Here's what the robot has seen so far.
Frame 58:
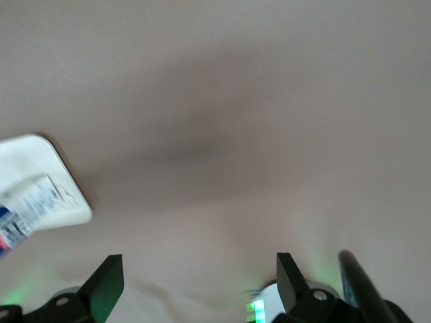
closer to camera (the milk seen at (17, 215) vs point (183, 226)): milk seen at (17, 215)
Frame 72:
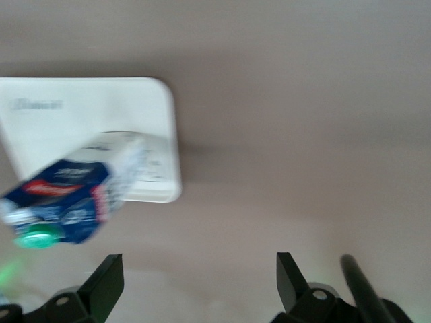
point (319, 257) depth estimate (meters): 0.504
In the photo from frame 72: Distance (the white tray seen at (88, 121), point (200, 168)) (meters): 0.198
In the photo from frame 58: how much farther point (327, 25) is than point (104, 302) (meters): 0.234
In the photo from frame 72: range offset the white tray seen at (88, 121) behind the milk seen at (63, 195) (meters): 0.161
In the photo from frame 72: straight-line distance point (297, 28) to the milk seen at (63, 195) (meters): 0.334
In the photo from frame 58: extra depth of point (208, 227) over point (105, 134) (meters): 0.086
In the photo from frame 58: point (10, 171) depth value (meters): 0.553
